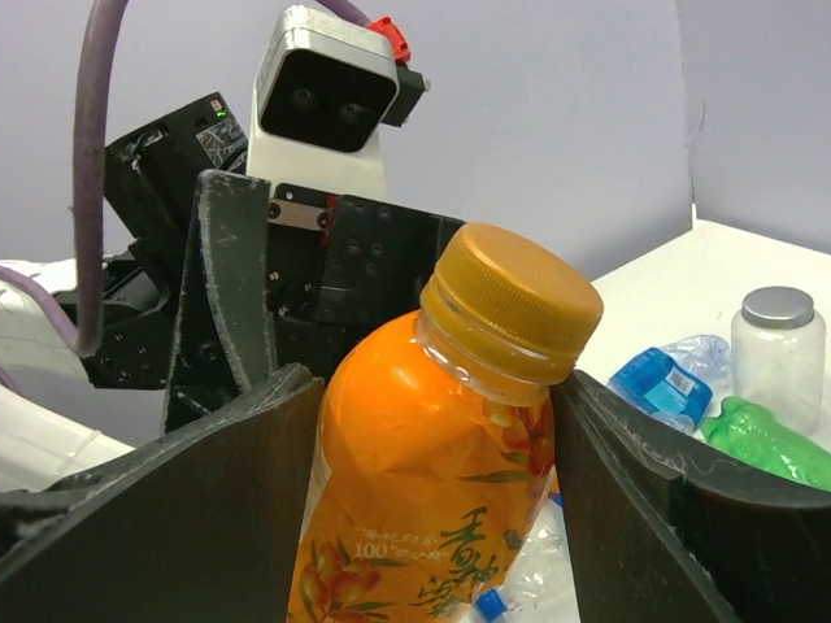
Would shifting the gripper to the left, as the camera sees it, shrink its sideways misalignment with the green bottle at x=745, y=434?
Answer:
No.
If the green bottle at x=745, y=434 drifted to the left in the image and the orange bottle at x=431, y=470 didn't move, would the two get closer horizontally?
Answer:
Yes.
